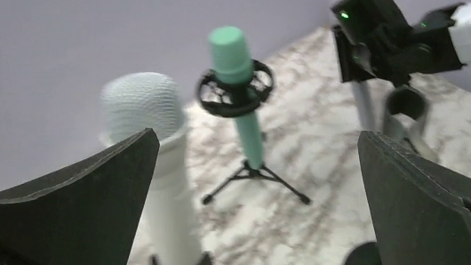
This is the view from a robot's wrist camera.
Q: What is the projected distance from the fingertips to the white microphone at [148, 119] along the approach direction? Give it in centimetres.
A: 3.0
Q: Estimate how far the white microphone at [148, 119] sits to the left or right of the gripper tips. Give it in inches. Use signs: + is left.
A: 2.4
